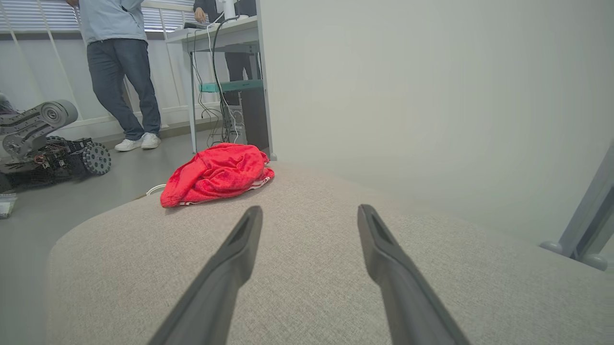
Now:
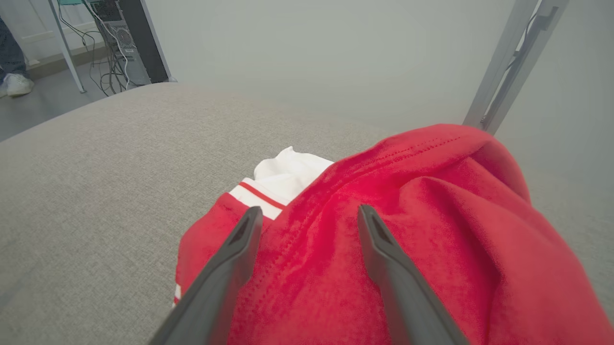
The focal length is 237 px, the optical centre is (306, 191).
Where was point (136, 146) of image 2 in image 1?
[271, 218]
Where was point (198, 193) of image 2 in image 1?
[331, 271]
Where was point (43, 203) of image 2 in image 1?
[204, 254]
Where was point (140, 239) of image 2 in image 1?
[289, 306]
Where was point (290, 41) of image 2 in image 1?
[384, 137]
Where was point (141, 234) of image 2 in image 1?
[289, 301]
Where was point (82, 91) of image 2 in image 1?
[195, 152]
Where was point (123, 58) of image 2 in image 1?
[233, 132]
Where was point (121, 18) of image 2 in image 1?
[239, 104]
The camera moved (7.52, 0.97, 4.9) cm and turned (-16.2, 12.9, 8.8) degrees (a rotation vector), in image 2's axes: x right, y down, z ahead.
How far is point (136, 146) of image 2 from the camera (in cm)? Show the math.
Match in image 1: (271, 218)
Lens distortion: small
With the camera's turn undone = (271, 218) rotated by (16.2, -12.9, -8.8) degrees = (213, 160)
Disparity in x = 213 - 136 = 77 px
Pixels from centre = 213 - 306 = -93 px
Depth = (focal length * move right - pixels from centre * move ahead) / disparity = (237 * 7.52 - (-93) * 4.9) / 77 = (1782.24 - (-455.7)) / 77 = 2237.94 / 77 = 29.1 cm
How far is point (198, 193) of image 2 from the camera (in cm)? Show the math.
Match in image 1: (331, 271)
Lens distortion: small
With the camera's turn undone = (331, 271) rotated by (16.2, -12.9, -8.8) degrees = (284, 201)
Disparity in x = 284 - 198 = 86 px
Pixels from centre = 284 - 306 = -22 px
Depth = (focal length * move right - pixels from centre * move ahead) / disparity = (237 * 7.52 - (-22) * 4.9) / 86 = (1782.24 - (-107.8)) / 86 = 1890.04 / 86 = 22.0 cm
